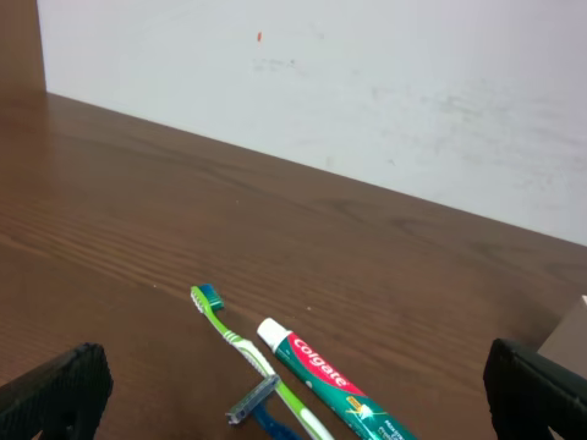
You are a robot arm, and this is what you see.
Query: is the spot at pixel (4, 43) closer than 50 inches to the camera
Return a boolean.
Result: true
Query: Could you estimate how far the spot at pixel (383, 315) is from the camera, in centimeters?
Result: It's 37.0 centimeters away.
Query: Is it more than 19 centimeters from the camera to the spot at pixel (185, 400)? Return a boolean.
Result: true
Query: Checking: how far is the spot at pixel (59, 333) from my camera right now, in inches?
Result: About 11.1 inches.
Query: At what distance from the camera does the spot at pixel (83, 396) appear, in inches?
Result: The camera is 3.3 inches from the spot at pixel (83, 396).
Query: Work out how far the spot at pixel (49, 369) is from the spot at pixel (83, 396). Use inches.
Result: About 0.5 inches.
